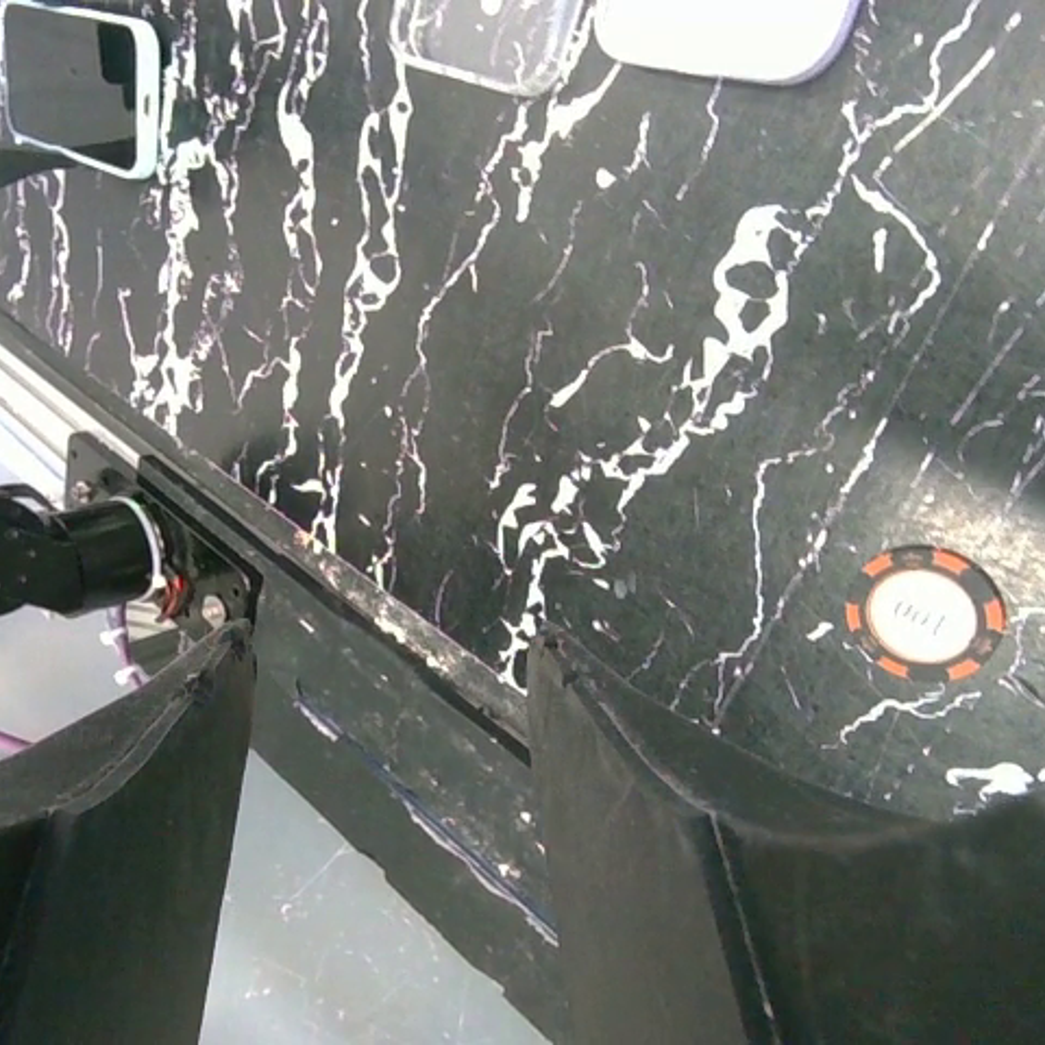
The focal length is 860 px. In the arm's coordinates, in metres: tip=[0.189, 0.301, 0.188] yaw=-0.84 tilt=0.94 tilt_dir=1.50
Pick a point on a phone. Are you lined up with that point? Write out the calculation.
Phone: at (83, 70)
Where the gripper would land if lowered straight down: (766, 500)
Offset right in the picture ~ -0.373 m
Offset up in the picture ~ 0.185 m
Picture right, in the arm's axes = (cos(yaw), sin(yaw)) = (cos(-0.84), sin(-0.84)) = (0.667, -0.745)
Picture up, in the arm's axes = (-sin(yaw), cos(yaw)) = (0.745, 0.667)
Move = offset right * picture right + offset up * picture up = -0.373 * (0.667, -0.745) + 0.185 * (0.745, 0.667) = (-0.111, 0.401) m
Target = tip + move = (0.189, 0.301) + (-0.111, 0.401) = (0.078, 0.702) m
Distance to move = sqrt((-0.111)**2 + 0.401**2) = 0.416 m
Lined up (within 0.02 m)? 0.416 >= 0.02, so no
